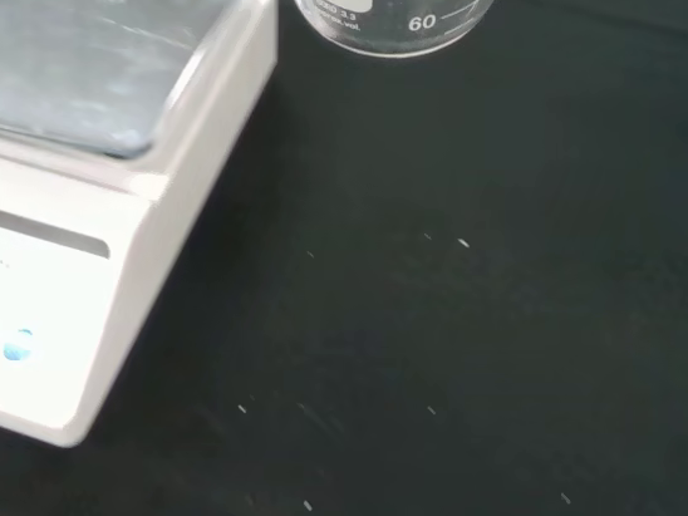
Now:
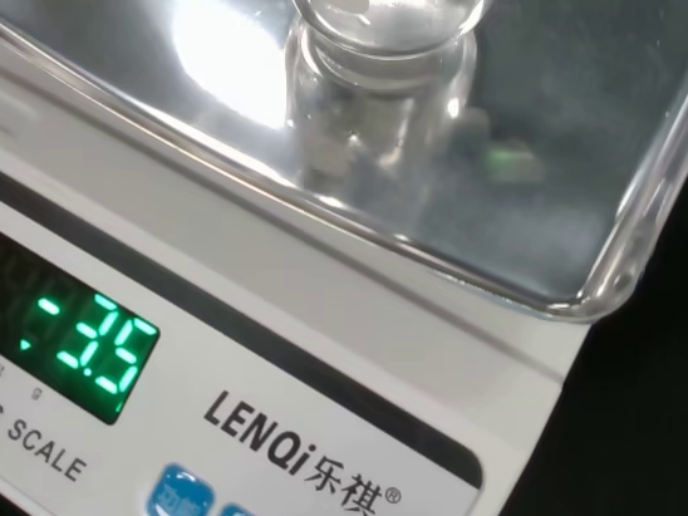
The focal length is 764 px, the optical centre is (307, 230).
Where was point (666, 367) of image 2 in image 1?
[262, 227]
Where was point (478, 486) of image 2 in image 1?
[108, 257]
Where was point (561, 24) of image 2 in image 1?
[138, 25]
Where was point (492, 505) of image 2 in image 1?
[116, 264]
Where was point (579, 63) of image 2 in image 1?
[148, 42]
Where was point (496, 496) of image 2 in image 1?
[117, 259]
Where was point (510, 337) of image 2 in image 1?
[122, 184]
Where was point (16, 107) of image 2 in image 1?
out of view
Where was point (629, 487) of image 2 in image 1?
[242, 293]
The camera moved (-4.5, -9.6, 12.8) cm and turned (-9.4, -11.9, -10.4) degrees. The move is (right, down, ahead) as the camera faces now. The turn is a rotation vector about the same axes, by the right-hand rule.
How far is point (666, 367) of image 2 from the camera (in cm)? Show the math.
Match in image 1: (262, 227)
Lens distortion: small
With the camera's turn undone = (262, 227) rotated by (9.4, 11.9, 10.4) degrees = (435, 106)
Shift in y = 106 - 367 = -261 px
Pixels from centre = 106 - 230 = -124 px
Depth = (focal length * move down - pixels from centre * move ahead) / shift = (764 * (-9.6) - (-124) * 12.8) / (-261) = (-7334.4 - (-1587.2)) / (-261) = -5747.2 / (-261) = 22.0 cm
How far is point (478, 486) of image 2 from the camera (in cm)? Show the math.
Match in image 1: (108, 257)
Lens distortion: small
With the camera's turn undone = (108, 257) rotated by (9.4, 11.9, 10.4) degrees = (279, 111)
Shift in y = 111 - 486 = -375 px
Pixels from centre = 111 - 230 = -119 px
Depth = (focal length * move down - pixels from centre * move ahead) / shift = (764 * (-9.6) - (-119) * 12.8) / (-375) = (-7334.4 - (-1523.2)) / (-375) = -5811.2 / (-375) = 15.5 cm
